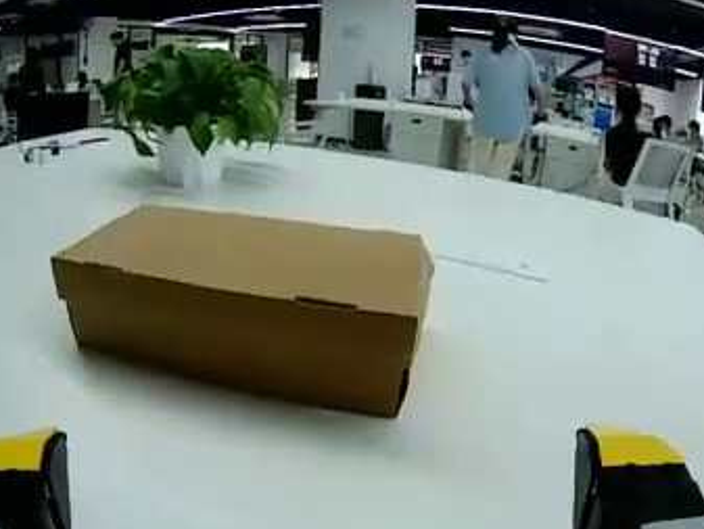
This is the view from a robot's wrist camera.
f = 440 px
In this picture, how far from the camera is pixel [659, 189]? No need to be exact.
216 centimeters
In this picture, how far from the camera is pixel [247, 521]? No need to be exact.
22 centimeters
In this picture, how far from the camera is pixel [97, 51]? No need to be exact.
510 centimeters
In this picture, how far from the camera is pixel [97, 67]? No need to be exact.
516 centimeters
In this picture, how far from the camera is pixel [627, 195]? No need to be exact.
217 centimeters
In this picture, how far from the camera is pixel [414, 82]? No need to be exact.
570 centimeters
